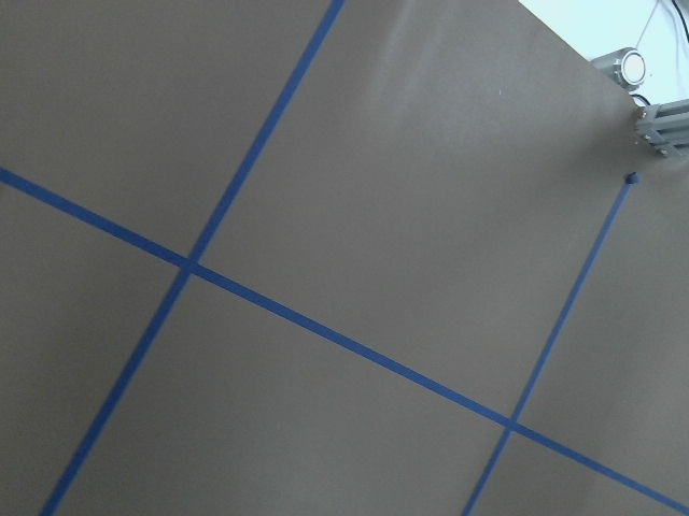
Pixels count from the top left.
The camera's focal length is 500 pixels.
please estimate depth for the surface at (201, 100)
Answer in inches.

About 16.9 in.

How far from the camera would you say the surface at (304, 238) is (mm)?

Roughly 471 mm from the viewpoint.

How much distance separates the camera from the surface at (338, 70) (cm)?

Roughly 46.8 cm from the viewpoint.

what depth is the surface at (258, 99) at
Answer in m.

That's 0.446 m.

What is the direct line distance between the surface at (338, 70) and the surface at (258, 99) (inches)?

Estimated: 3.2 in.

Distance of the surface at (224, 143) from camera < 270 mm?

no

